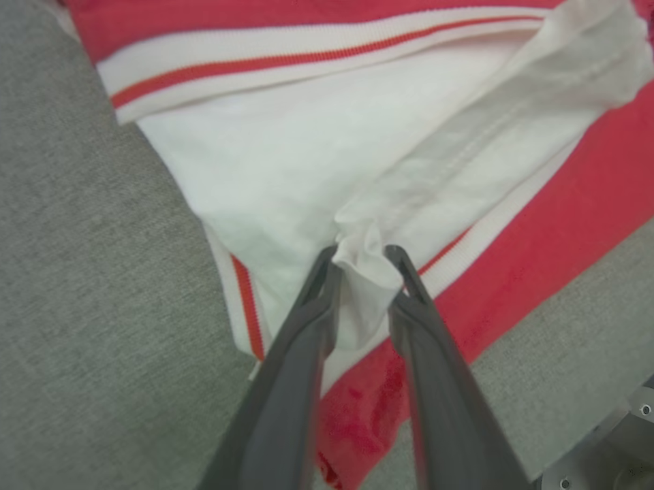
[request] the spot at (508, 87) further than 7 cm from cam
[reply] yes
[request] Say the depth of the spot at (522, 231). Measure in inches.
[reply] The spot at (522, 231) sits about 4.6 in away.
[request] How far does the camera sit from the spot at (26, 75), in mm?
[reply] Estimated at 116 mm.
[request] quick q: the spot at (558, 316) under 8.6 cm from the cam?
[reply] no
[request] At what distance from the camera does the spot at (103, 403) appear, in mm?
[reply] About 113 mm.
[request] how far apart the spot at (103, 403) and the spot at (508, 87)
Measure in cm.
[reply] Best guess: 16.5 cm.
